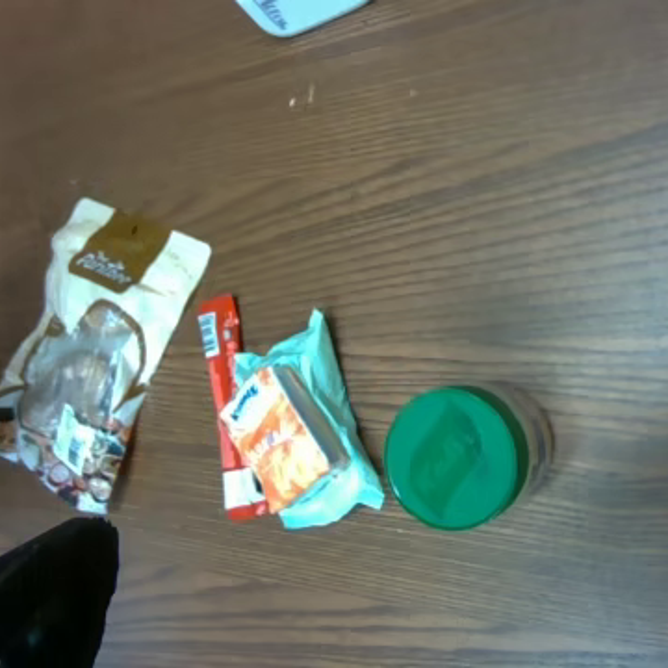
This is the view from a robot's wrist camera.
In a 1x2 grid whose cells are indexed by decreasing x, which cell contains the jar, column 1 or column 0?
column 0

After flipping this image so top swaps with bottom, is the jar on the left or right?
right

